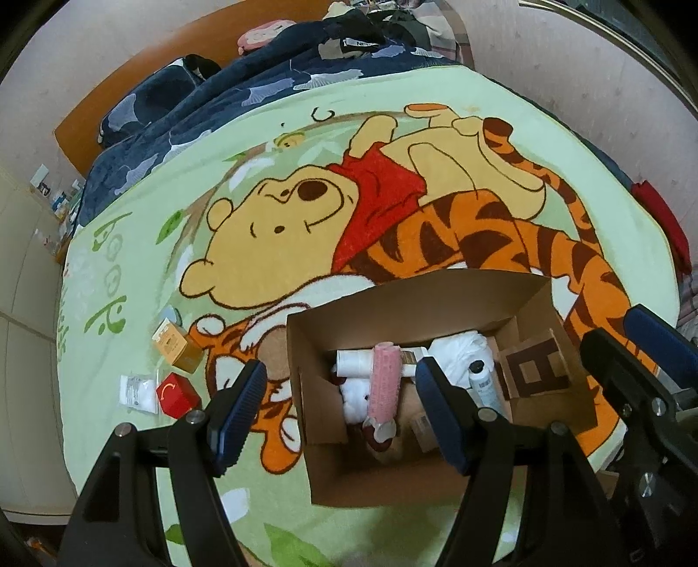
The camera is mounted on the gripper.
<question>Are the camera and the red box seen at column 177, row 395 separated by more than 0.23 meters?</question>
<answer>Yep</answer>
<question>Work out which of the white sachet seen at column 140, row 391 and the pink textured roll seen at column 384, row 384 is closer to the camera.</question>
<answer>I'd say the pink textured roll.</answer>
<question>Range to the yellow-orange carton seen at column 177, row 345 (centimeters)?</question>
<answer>33.5 centimeters.</answer>
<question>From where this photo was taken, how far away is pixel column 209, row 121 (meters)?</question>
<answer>It's roughly 0.695 meters from the lens.</answer>
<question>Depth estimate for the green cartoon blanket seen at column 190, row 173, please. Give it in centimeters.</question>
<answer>57.1 centimeters from the camera.</answer>
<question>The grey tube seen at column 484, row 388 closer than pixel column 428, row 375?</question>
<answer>Nope</answer>
